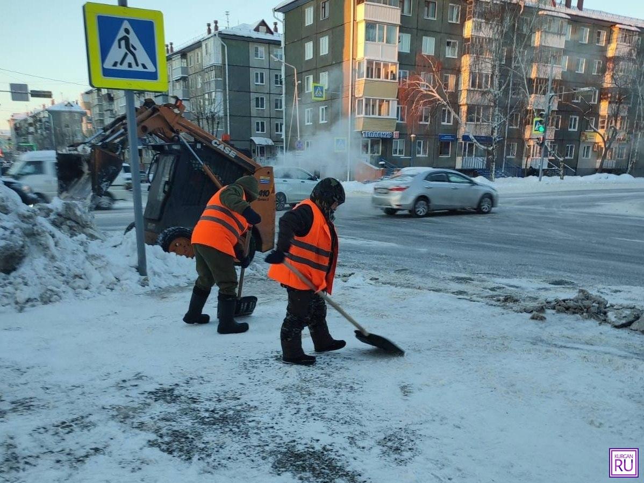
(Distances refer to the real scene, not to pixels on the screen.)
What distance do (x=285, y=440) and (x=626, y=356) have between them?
9.78 ft

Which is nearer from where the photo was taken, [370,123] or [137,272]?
[137,272]

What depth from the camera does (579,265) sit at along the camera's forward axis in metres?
7.62

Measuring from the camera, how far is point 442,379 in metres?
3.29

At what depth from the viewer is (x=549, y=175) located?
42.1 m

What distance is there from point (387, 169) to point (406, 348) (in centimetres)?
3051

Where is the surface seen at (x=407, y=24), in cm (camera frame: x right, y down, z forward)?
(678, -1716, 3519)

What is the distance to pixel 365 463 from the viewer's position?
7.73ft

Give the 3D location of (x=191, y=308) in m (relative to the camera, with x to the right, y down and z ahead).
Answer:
(-1.31, 0.67, 4.46)

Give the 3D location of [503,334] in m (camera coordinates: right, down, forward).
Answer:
(1.73, 0.89, 4.23)

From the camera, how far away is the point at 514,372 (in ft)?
11.2

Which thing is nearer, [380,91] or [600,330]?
[600,330]

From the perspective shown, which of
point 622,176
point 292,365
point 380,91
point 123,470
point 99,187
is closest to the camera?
point 123,470

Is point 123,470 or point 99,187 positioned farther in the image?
point 99,187

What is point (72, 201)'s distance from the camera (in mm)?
6309

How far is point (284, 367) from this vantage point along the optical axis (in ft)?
11.5

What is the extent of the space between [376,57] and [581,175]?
26501 mm

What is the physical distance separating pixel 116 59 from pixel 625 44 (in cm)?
5430

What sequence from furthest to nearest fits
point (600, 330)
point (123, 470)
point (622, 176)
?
point (622, 176), point (600, 330), point (123, 470)

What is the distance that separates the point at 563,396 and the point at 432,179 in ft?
37.6

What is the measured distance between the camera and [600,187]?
30.8 m

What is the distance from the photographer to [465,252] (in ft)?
28.5

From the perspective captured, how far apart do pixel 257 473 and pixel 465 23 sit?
41.6 metres
